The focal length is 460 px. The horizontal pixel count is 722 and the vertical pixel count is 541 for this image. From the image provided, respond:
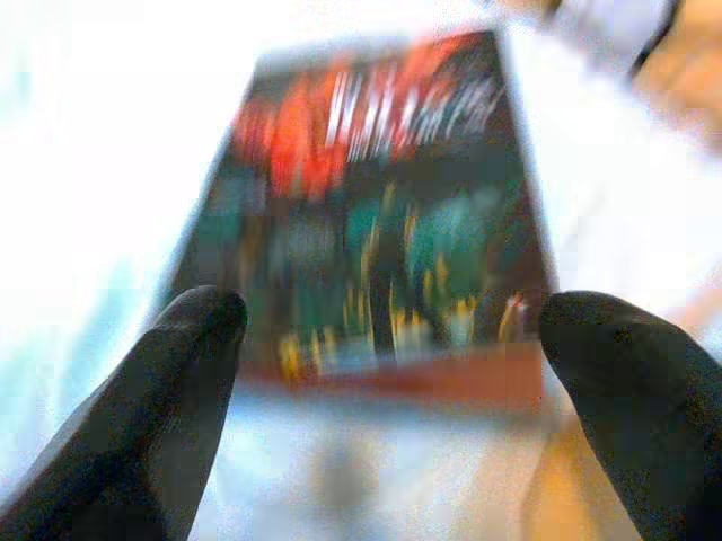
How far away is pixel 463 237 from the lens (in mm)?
169

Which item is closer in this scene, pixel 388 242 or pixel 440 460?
pixel 440 460

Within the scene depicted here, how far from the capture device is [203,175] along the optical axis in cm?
22.6

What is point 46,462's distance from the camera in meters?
0.055

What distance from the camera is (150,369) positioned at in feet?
0.216

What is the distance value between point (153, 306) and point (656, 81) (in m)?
0.261

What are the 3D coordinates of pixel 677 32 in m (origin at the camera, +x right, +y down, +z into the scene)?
(0.153, -0.114, 0.220)

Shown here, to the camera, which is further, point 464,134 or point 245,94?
point 245,94

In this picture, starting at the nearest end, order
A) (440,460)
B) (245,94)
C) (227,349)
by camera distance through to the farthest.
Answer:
(227,349), (440,460), (245,94)

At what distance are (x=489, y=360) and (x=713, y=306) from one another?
0.079m

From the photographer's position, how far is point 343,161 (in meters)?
0.207

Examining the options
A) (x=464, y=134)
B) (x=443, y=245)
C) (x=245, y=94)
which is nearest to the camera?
(x=443, y=245)

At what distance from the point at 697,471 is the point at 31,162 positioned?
0.306m

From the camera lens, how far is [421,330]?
0.149 metres

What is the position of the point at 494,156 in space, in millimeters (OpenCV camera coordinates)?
(57, -48, 195)

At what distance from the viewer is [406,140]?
0.209 m

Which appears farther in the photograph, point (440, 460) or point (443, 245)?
point (443, 245)

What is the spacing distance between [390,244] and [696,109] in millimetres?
165

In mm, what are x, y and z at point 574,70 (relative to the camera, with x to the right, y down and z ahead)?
(126, -116, 268)

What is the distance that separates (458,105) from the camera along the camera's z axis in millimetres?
224

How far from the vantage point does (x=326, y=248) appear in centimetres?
17.6

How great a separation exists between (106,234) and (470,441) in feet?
0.586

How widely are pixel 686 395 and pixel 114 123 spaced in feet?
0.986
